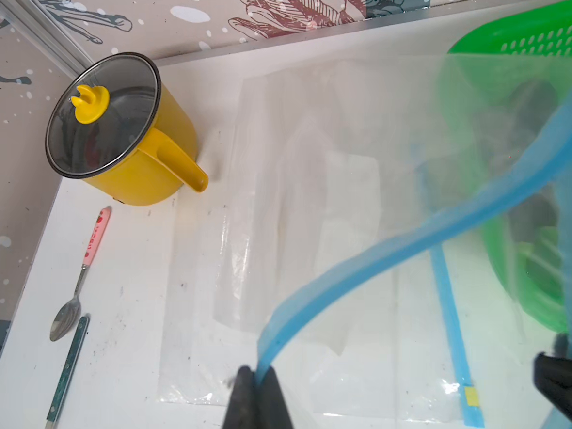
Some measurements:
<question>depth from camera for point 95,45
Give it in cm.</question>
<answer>58 cm</answer>
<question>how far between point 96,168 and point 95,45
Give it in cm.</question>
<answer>38 cm</answer>
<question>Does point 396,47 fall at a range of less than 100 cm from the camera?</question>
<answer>yes</answer>
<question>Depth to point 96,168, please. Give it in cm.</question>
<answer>35 cm</answer>
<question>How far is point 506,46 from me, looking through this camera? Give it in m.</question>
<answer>0.33 m</answer>
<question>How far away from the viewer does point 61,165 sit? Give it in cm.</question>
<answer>36 cm</answer>
